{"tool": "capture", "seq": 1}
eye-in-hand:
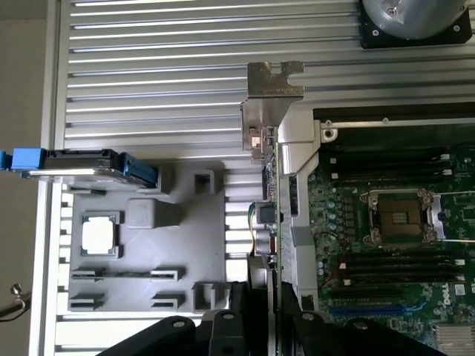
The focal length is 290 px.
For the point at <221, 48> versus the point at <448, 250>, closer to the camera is the point at <448, 250>.
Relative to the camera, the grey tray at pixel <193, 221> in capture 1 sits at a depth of 0.411 metres.
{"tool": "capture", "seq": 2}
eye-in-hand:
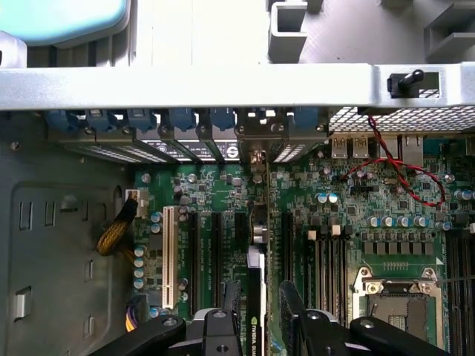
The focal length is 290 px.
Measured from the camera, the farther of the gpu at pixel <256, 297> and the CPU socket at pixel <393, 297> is the CPU socket.
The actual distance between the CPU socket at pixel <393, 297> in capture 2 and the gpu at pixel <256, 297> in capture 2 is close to 0.144 metres.
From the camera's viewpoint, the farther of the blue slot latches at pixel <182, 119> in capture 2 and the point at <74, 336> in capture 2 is the point at <74, 336> in capture 2.
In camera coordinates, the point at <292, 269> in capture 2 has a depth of 0.249 metres.
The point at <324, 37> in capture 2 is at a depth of 0.280 metres.
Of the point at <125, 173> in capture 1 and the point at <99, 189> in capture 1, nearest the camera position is the point at <125, 173> in capture 1.
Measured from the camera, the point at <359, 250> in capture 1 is 0.384 metres away.
